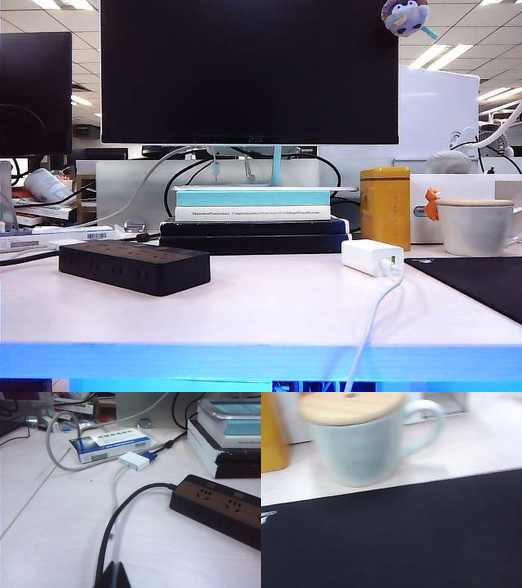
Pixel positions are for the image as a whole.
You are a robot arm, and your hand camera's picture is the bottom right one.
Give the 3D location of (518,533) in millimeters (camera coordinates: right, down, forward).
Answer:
(97, 33, 282)

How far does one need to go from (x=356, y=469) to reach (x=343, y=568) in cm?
10.8

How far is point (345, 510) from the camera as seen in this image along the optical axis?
0.321 m

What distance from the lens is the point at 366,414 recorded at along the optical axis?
11.89 inches

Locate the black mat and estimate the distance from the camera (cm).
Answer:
[413, 582], 25.0 cm

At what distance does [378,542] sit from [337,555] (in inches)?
1.37

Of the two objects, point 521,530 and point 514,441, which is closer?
point 521,530

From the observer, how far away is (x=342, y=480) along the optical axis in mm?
351

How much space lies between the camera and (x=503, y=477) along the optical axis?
1.124 ft

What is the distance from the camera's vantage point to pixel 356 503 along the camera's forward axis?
32.7cm

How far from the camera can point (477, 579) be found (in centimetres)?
24.9

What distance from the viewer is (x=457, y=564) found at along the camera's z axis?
0.856 feet

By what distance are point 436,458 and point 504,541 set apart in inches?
5.48

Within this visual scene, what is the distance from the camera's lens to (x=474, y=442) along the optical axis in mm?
411

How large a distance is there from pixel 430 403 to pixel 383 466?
7.4 cm

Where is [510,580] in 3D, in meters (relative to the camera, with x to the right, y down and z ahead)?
(0.079, 0.061, 0.247)

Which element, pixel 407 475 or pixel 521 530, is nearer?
pixel 521 530

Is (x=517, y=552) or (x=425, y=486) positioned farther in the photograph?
(x=425, y=486)
